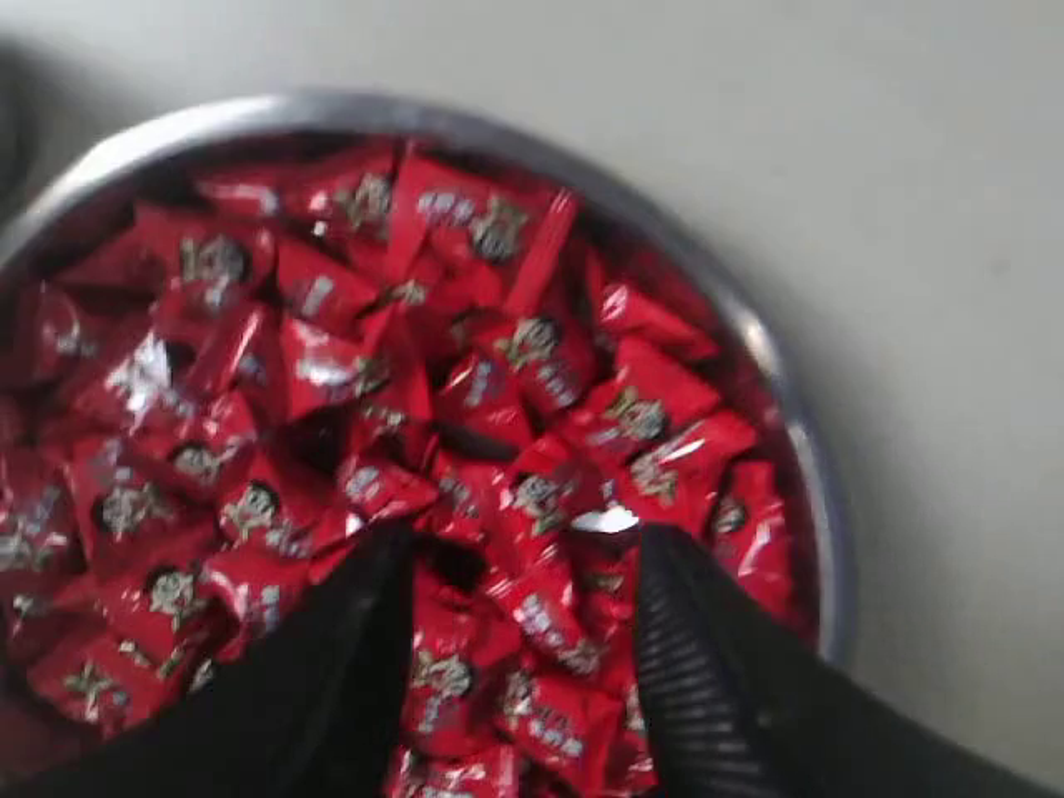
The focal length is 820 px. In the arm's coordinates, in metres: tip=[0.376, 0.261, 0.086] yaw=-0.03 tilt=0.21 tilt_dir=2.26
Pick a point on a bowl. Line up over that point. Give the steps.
Bowl: pixel (142, 158)
Going straight down, the gripper lands at: (570, 419)
Gap right in the picture ≈ -0.098 m
Gap up in the picture ≈ 0.061 m
Picture right, in the arm's axes = (cos(yaw), sin(yaw)) = (cos(-0.03), sin(-0.03)) = (1.000, -0.030)
Picture up, in the arm's axes = (-sin(yaw), cos(yaw)) = (0.030, 1.000)
Move = gap right × picture right + gap up × picture up = -0.098 × (1.000, -0.030) + 0.061 × (0.030, 1.000) = (-0.096, 0.064) m
New position = tip + move = (0.376, 0.261) + (-0.096, 0.064) = (0.280, 0.325) m
Distance to move = √((-0.096)² + 0.064²) = 0.115 m
Lined up already (within 0.02 m)? 0.115 ≥ 0.02, so no
